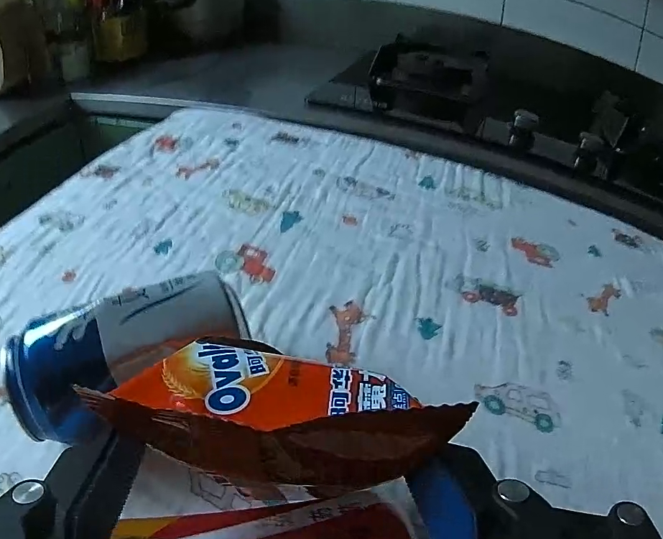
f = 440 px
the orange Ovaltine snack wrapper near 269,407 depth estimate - 90 millimetres.
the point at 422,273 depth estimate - 306 millimetres.
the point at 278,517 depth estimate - 115 millimetres.
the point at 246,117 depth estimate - 512 millimetres.
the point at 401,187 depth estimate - 399 millimetres.
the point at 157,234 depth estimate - 320 millimetres.
